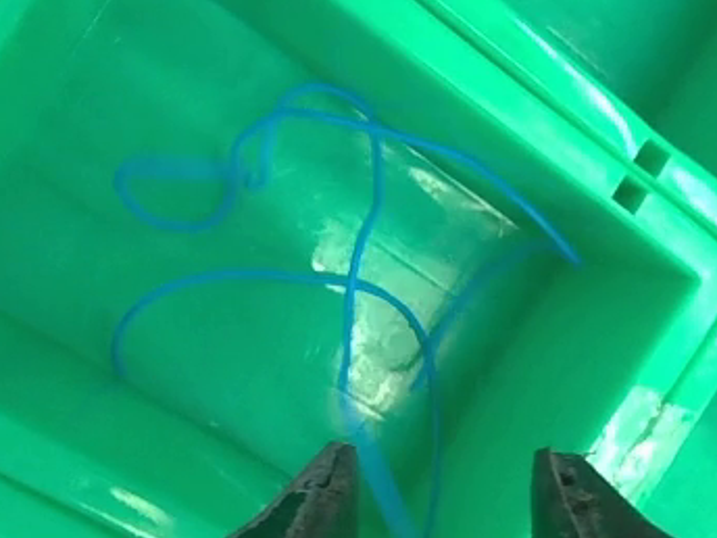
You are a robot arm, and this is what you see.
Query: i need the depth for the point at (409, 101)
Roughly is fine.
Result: Somewhere near 21 centimetres.
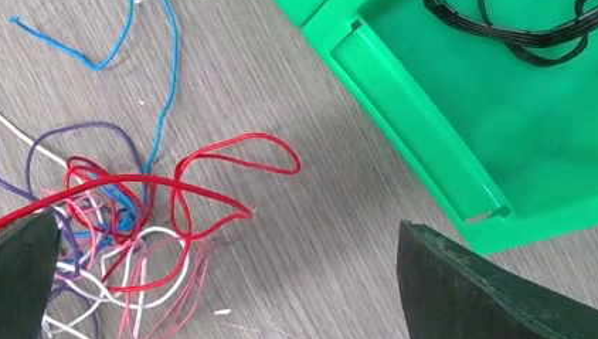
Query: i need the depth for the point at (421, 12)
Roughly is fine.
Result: Somewhere near 28 centimetres.
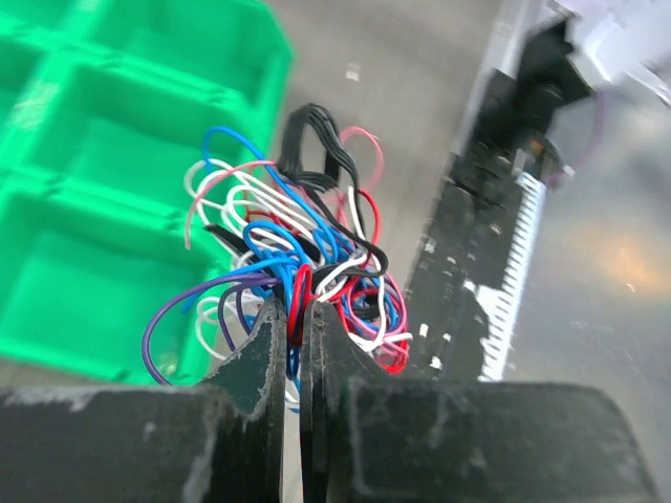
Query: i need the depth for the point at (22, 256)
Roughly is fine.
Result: Somewhere near 35 centimetres.
